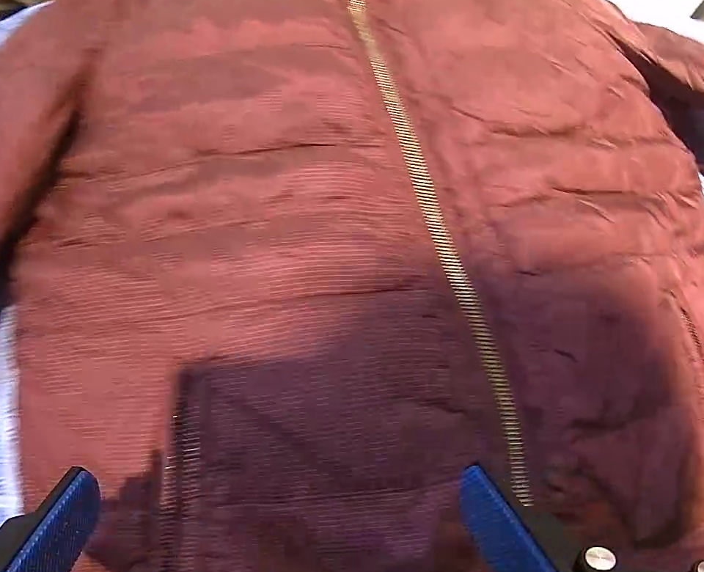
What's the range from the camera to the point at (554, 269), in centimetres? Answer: ~23.9 cm
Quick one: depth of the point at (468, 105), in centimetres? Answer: ~28.0 cm
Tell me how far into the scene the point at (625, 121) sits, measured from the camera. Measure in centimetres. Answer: ~28.2 cm
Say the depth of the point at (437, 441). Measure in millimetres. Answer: ~184 mm
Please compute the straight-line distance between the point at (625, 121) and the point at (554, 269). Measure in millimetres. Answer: ~157 mm
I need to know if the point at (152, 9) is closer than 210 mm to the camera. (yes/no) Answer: no
